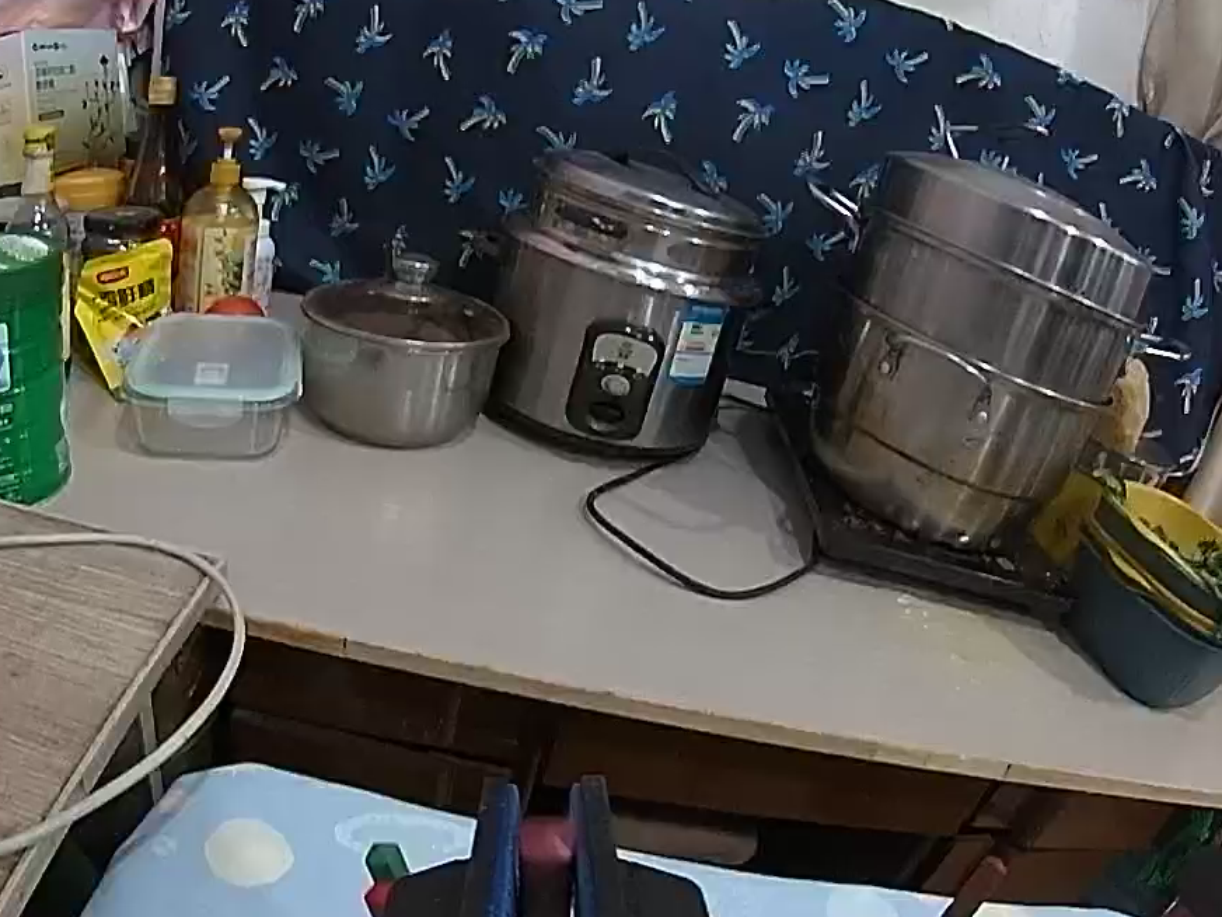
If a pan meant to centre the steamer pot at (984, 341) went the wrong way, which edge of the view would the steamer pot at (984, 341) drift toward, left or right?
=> right
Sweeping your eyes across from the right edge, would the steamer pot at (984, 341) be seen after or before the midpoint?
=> before
